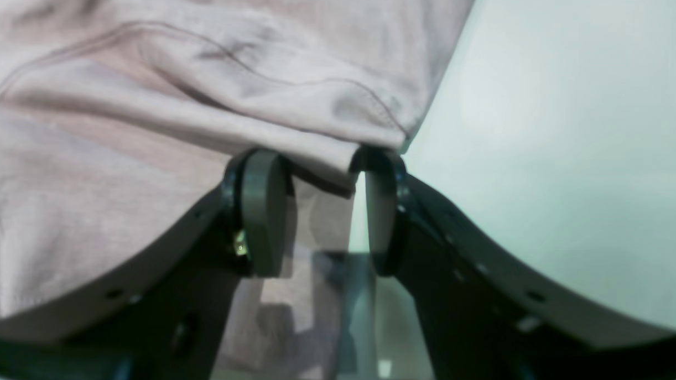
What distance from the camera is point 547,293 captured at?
0.053 meters

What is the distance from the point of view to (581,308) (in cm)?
4.9

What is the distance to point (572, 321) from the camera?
0.045 meters

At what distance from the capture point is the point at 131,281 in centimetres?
5.8

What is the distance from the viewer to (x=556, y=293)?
0.053 meters

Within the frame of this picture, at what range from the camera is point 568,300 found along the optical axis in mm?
51
